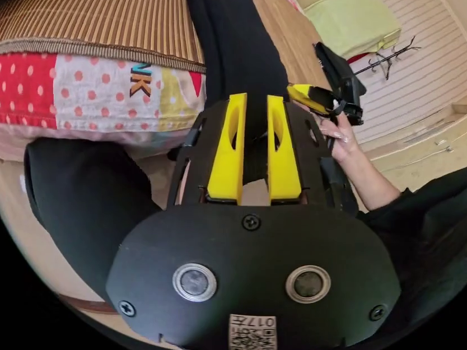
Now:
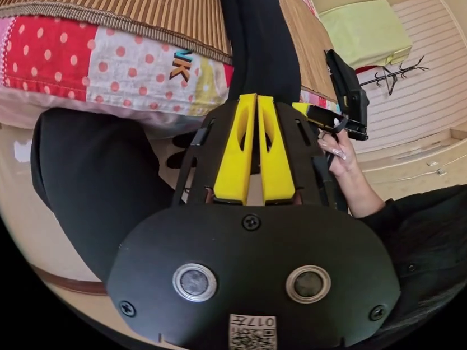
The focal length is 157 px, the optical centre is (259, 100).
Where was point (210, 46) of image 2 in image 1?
[172, 55]
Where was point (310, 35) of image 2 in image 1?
[294, 30]
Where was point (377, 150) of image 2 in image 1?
[382, 136]
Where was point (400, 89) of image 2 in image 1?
[396, 72]
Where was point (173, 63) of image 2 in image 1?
[131, 79]
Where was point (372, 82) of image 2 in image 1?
[367, 69]
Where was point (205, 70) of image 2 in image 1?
[169, 81]
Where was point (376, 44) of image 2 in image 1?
[365, 31]
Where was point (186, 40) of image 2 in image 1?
[143, 53]
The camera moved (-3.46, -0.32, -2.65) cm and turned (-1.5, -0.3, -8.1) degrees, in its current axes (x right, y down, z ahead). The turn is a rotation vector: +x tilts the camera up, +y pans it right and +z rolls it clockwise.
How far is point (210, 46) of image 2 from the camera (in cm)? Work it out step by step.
In image 1: (172, 55)
Lens distortion: too large to triangulate
Depth ≈ 20.4 cm
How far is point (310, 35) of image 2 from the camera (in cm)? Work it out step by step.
In image 1: (294, 30)
Lens distortion: small
With the camera's turn undone = (294, 30) rotated by (1.5, 0.3, 8.1) degrees = (305, 31)
Disparity in x = 305 - 310 = -5 px, too small to triangulate
Depth ≈ 76.8 cm
